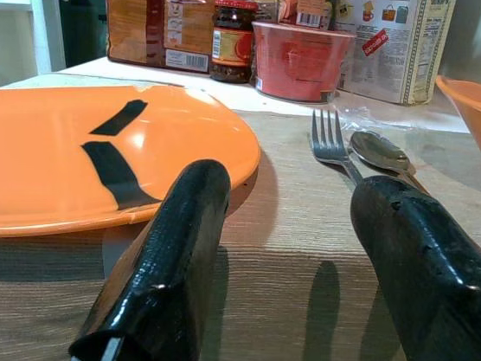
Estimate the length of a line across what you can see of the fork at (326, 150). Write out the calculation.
True span ≈ 2.4 cm
Edges: (314, 155), (343, 144)
Span in pixels = √((343 − 314)² + (155 − 144)²) = 31 px
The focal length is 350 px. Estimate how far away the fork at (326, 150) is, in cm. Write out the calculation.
Distance = focal length × true span / span in pixels = 350 × 2.4 / 31 = 27.1 cm
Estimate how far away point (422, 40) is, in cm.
46.2
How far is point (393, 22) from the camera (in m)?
0.461
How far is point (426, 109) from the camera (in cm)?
48.6
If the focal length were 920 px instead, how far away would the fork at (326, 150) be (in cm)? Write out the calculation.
Distance = focal length × true span / span in pixels = 920 × 2.4 / 31 = 71.2 cm
